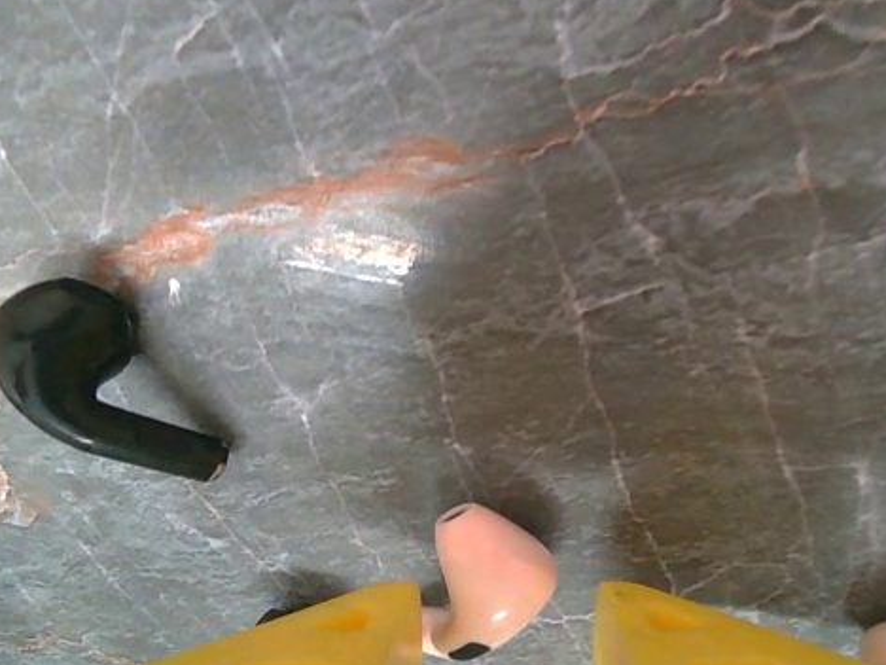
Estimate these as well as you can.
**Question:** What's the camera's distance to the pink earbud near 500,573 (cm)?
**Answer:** 8.8 cm

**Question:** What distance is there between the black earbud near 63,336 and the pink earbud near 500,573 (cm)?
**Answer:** 6.0 cm

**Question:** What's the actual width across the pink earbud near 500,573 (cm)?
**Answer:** 1.3 cm

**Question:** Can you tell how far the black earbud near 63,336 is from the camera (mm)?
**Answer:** 88 mm

